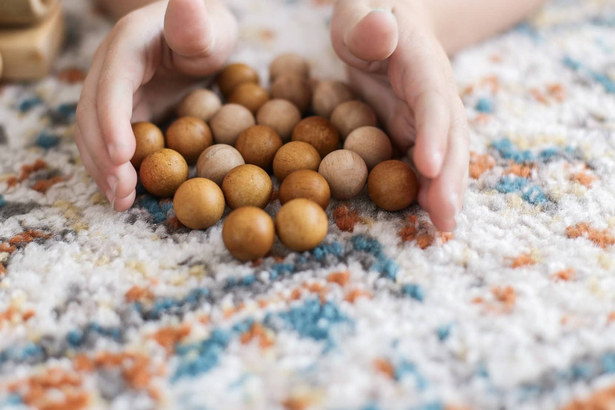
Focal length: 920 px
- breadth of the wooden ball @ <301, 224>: 0.020 m
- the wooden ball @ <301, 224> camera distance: 0.351 m
